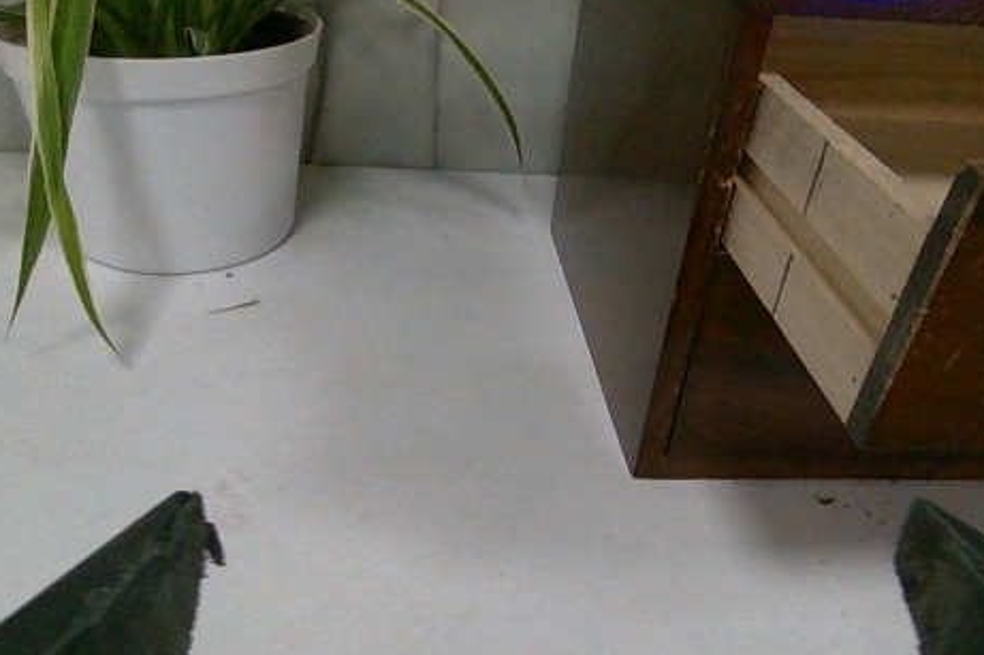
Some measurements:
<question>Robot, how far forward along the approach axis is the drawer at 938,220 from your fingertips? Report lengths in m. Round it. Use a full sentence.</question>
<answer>Projected onto the approach axis, the distance from the fingertips to the drawer at 938,220 comes to 0.11 m.</answer>
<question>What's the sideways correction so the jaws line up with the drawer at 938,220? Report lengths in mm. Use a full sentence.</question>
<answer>To line the gripper up with the drawer at 938,220, it needs to move 100 mm to the right.</answer>
